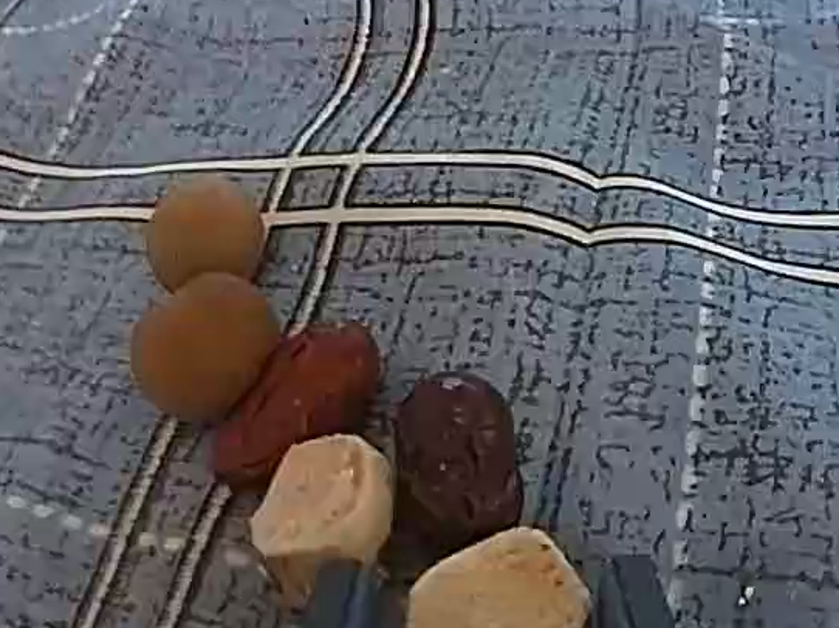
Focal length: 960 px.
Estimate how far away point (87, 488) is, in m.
0.148
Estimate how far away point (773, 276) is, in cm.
15.5
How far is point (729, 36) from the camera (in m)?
0.194
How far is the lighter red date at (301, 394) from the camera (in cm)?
14.9
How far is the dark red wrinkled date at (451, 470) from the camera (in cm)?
13.2
